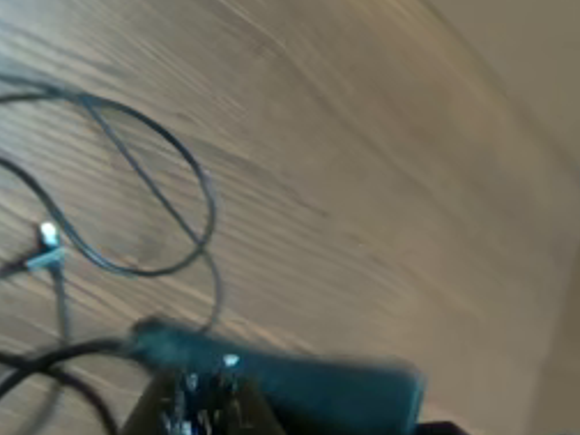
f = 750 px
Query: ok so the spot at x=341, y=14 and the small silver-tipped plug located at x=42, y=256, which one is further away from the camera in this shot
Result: The spot at x=341, y=14
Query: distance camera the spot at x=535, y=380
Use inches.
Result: About 41.6 in
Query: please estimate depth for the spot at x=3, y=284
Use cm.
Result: About 49.6 cm
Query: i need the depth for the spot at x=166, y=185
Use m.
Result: About 0.584 m
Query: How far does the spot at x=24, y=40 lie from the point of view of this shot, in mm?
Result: About 481 mm
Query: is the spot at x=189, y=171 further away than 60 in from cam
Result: No
